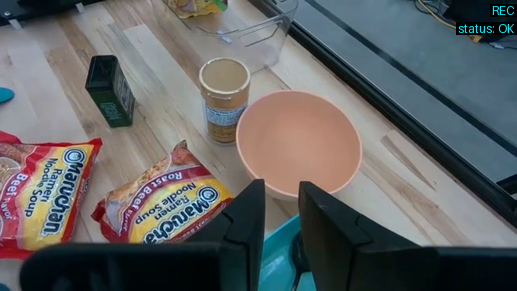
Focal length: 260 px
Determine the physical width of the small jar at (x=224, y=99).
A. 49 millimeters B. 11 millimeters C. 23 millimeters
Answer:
A.
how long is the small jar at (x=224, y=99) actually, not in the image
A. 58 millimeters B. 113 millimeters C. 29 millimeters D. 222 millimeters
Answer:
B.
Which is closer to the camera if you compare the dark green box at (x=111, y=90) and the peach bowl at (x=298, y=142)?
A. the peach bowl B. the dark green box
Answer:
B.
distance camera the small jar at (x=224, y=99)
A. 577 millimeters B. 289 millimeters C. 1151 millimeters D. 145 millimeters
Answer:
B.
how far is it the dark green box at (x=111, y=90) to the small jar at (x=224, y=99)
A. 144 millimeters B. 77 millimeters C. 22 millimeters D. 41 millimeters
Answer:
A.
